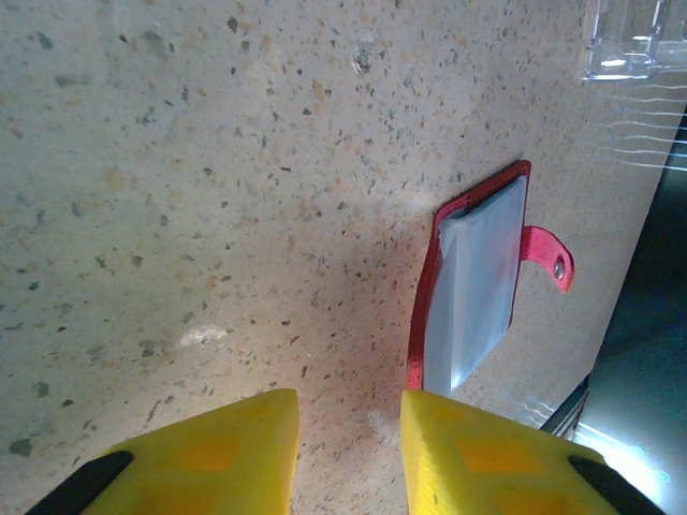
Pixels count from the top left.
Prompt: Where along the depth axis is the spot at (265, 452), counting from the camera, in cm? A rough figure will do. Just the number.
Response: 6

Prompt: What is the distance between the camera and the spot at (617, 108), in cm? A rough figure will do. Just the number.
Response: 31

Prompt: Of the spot at (632, 243) and the spot at (91, 116), which is a longer way from the camera?
Response: spot at (632, 243)

Prompt: What's the camera's distance to the spot at (465, 62), in cm? A rough figure will do. Just the number.
Response: 15

Prompt: What is the distance between the spot at (265, 452) and the spot at (9, 223), measured point to point, in cm? A rough figure will do. Just the number.
Response: 6

